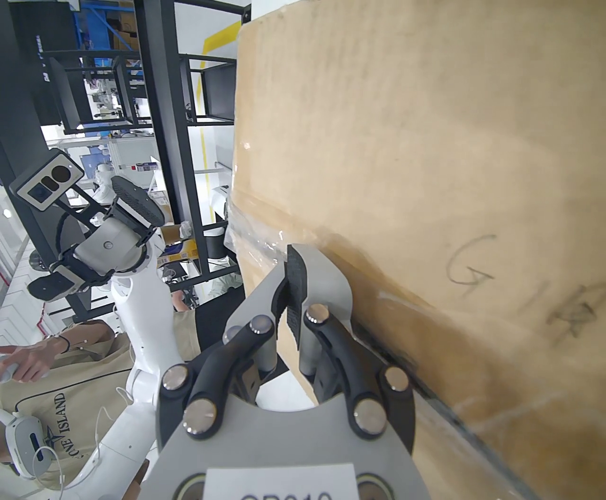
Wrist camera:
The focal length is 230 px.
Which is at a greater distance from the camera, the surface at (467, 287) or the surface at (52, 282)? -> The surface at (52, 282)
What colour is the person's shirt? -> The shirt is beige.
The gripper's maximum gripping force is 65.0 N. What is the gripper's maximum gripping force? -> 65.0 N
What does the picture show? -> A robot gripper is up against a large piece of brown cardboard, with another robot arm and a person in the workspace behind it.
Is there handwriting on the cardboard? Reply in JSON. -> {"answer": "yes"}
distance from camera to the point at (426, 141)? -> About 6.3 centimeters
